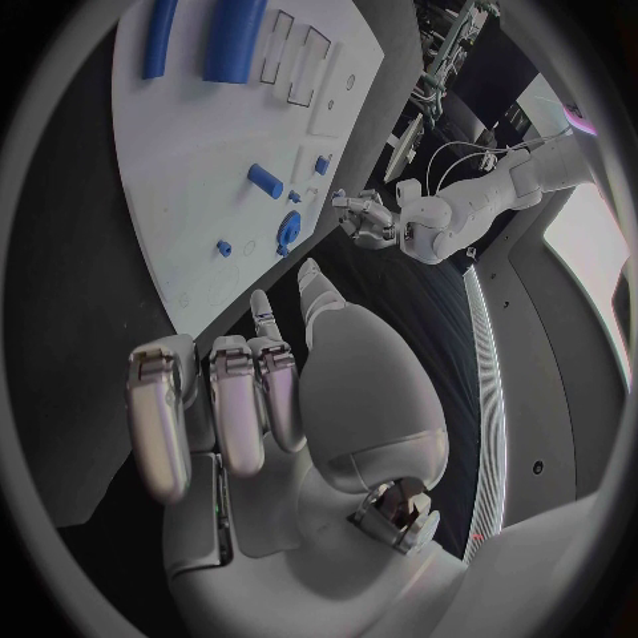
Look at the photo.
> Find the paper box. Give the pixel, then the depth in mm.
not in the image
> For this image, is the camera closer to point (384, 258) or not, when compared with point (408, 331)?
no
> Where in the image do you see the board, and how far from the camera (in mm)?
(200, 146), 95 mm
> How far away from the viewer does point (370, 234) sit (mm)? Digits only.
385
